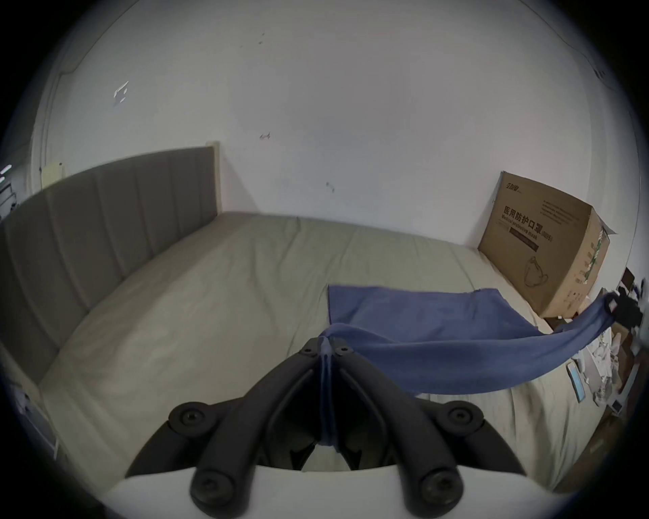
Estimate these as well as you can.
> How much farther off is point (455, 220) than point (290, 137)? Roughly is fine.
12 cm
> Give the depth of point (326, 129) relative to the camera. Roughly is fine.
74 cm
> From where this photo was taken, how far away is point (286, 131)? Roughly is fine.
75 cm
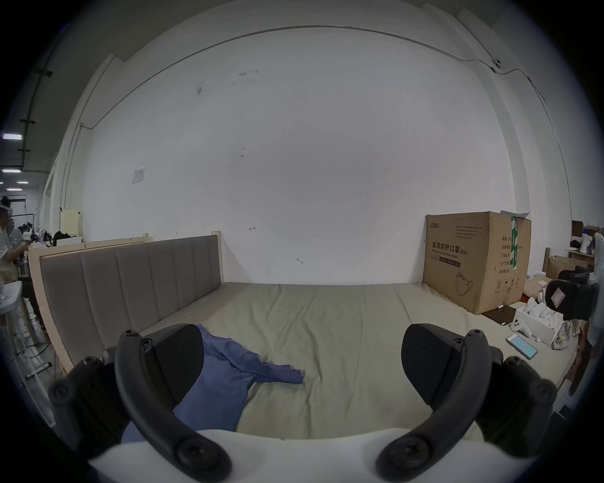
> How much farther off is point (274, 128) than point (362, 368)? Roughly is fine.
74 cm
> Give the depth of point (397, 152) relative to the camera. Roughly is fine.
110 cm
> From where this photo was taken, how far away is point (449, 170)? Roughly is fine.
105 cm
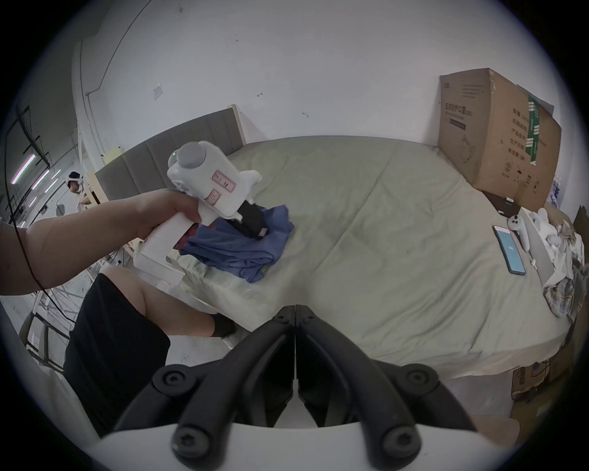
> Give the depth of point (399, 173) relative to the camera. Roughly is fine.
53 cm
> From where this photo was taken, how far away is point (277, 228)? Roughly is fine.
36 cm
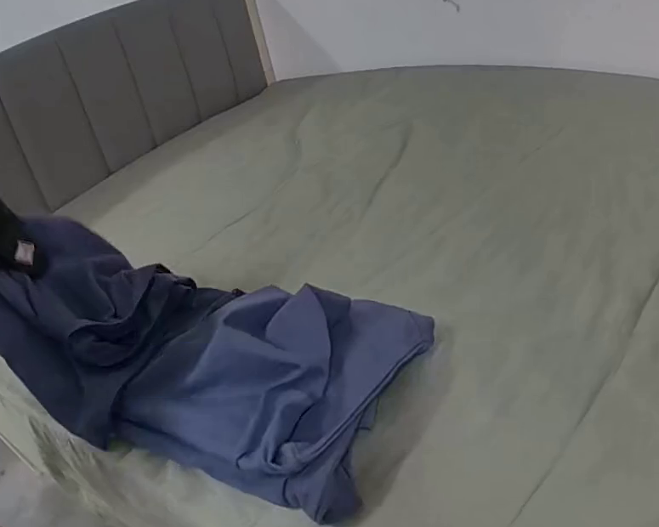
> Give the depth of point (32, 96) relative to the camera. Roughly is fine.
84 cm
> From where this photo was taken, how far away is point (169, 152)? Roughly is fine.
103 cm
